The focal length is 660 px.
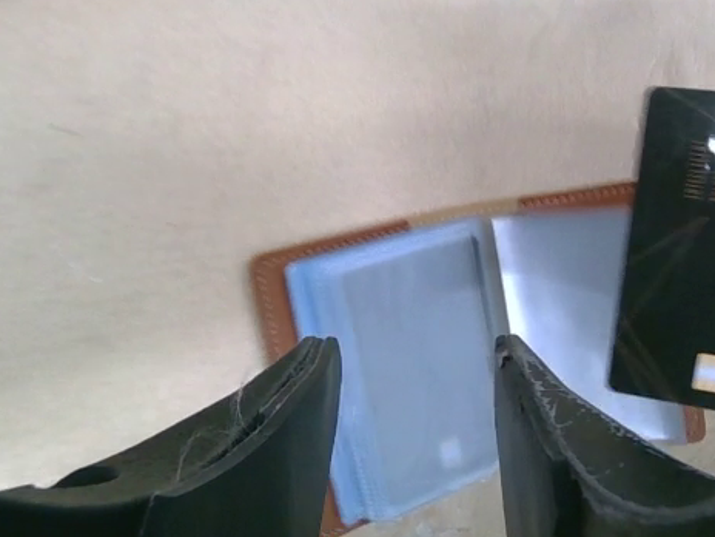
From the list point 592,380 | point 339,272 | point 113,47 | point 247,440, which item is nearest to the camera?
point 247,440

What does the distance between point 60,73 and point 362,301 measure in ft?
0.376

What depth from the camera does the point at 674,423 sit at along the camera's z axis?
0.279m

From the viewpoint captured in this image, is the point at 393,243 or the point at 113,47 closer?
the point at 113,47

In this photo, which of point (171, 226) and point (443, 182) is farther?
point (443, 182)

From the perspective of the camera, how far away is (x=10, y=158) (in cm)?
20.2

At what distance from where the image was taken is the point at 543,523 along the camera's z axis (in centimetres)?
7.3

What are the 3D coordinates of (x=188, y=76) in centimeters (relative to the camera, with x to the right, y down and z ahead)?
(-5.2, -6.0, 21.2)

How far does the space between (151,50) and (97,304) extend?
0.079 metres

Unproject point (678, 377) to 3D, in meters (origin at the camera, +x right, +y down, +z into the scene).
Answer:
(0.085, 0.029, 0.167)

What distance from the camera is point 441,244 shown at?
0.785 ft

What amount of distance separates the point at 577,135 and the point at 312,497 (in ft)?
0.631

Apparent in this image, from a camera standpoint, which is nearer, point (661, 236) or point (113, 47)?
point (661, 236)

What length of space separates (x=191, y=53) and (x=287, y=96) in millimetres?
32

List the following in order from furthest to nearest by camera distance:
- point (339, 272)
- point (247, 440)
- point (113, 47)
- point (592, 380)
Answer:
1. point (592, 380)
2. point (339, 272)
3. point (113, 47)
4. point (247, 440)

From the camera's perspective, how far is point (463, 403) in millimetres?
242

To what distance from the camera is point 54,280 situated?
0.686ft

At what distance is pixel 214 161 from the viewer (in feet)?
0.713

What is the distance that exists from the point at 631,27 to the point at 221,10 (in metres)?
0.162

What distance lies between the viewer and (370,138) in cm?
23.1

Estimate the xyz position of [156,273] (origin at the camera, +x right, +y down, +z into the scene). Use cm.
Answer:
(-6.1, 0.1, 21.7)

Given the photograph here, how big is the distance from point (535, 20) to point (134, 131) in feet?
0.489

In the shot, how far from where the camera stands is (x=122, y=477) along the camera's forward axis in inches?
2.95
